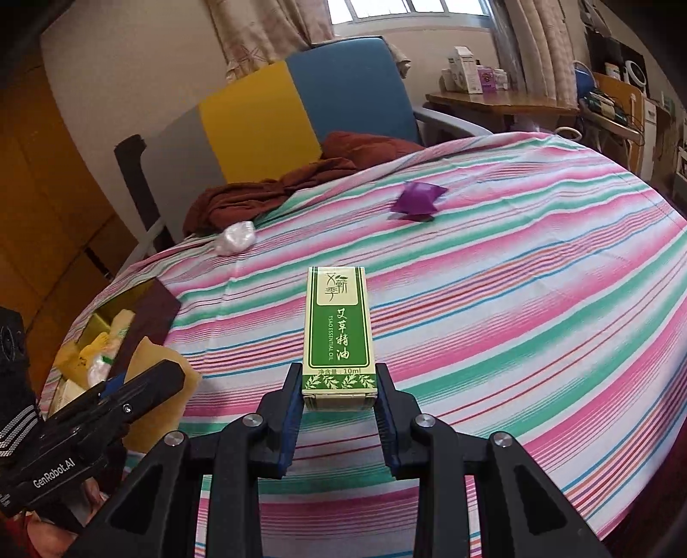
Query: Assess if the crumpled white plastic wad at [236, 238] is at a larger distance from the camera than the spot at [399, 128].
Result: no
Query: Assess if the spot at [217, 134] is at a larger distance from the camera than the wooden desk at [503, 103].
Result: yes
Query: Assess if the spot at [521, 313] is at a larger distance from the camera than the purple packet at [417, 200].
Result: no
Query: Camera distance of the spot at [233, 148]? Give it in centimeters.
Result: 80.2 cm
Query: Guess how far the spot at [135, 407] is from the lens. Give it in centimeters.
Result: 9.2 cm
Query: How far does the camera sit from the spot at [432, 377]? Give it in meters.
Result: 0.156 m
